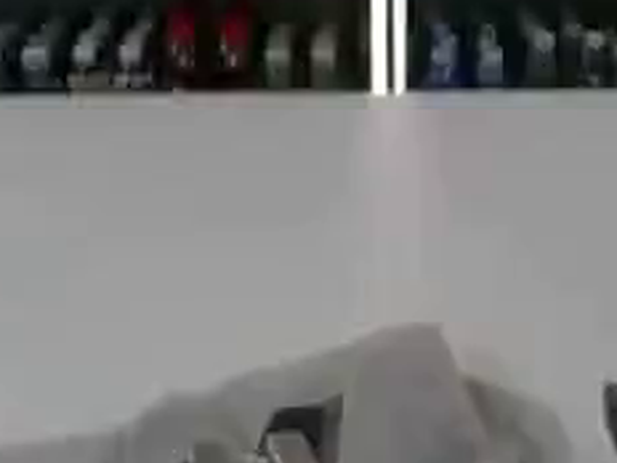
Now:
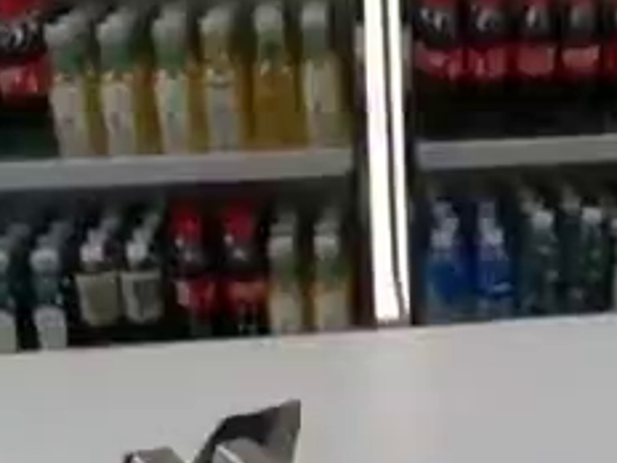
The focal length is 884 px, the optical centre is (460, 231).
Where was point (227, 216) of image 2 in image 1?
[222, 22]
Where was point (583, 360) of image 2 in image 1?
[590, 126]
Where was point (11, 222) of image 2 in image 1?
[0, 20]
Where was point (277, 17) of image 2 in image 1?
out of view
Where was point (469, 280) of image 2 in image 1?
hidden
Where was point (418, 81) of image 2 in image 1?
out of view
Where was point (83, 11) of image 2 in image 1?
out of view
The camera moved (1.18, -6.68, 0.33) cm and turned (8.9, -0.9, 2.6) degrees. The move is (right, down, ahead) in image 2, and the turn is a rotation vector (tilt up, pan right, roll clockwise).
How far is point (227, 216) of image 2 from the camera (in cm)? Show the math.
Same point in image 1: (222, 22)
Lens distortion: small
Without the rotation = (222, 22) rotated by (-8.9, 0.9, -2.6) degrees = (236, 174)
Parallax in y = 174 − 216 = -42 px
Pixels from centre = 174 − 231 = -57 px
Depth = (focal length × move down − pixels from centre × move ahead) ÷ parallax = (884 × (-6.68) − (-57) × 0.33) ÷ (-42) = (-5905.12 − (-18.81)) ÷ (-42) = -5886.31 ÷ (-42) = 140.2 cm
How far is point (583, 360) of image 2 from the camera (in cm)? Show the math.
Same point in image 1: (590, 126)
Lens distortion: small
Without the rotation = (590, 126) rotated by (-8.9, 0.9, -2.6) degrees = (602, 258)
Parallax in y = 258 − 360 = -102 px
Pixels from centre = 258 − 231 = 27 px
Depth = (focal length × move down − pixels from centre × move ahead) ÷ parallax = (884 × (-6.68) − 27 × 0.33) ÷ (-102) = (-5905.12 − 8.91) ÷ (-102) = -5914.03 ÷ (-102) = 58.0 cm
